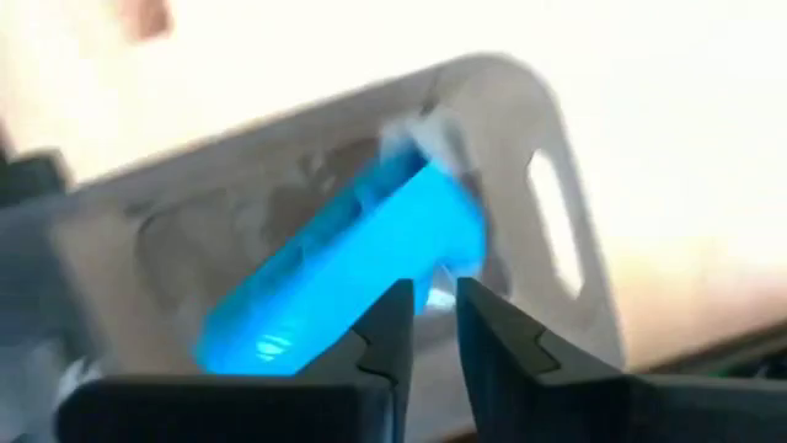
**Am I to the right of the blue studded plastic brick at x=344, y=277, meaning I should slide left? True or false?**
true

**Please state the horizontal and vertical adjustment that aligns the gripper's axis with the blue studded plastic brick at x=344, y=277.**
left: 3.2cm, down: 2.1cm

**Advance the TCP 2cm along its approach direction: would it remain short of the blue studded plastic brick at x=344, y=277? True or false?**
true

